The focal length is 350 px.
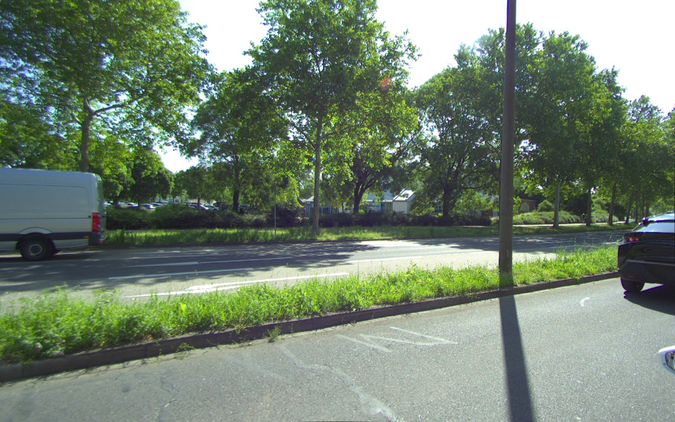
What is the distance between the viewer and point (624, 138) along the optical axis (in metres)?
35.0

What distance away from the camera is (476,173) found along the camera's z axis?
132ft

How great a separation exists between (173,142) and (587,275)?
1807cm

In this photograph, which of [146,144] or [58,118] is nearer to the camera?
[58,118]

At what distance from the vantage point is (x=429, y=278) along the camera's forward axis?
21.2 feet

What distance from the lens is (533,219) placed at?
168ft

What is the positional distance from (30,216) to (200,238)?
6.69 metres

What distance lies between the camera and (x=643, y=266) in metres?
6.08

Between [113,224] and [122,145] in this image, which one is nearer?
[113,224]

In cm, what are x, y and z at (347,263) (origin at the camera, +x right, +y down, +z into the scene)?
(23, 146, 1062)

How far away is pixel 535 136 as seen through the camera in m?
26.1

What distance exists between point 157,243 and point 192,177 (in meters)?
15.3

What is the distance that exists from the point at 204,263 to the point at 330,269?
3953mm

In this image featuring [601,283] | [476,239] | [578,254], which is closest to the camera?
[601,283]

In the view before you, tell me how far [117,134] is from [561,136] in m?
31.9

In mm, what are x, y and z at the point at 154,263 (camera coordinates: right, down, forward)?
(-5561, 1429, 10346)

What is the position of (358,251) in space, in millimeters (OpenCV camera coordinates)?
(770, 1480, 14146)

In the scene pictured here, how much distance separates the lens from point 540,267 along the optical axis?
9.01 metres

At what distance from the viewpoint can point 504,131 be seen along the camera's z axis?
7978 millimetres

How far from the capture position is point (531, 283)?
746 centimetres

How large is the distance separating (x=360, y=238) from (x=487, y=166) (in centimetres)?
2705

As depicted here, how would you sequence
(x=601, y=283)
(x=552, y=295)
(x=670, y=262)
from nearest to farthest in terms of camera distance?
(x=670, y=262), (x=552, y=295), (x=601, y=283)

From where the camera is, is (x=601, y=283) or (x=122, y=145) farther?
(x=122, y=145)
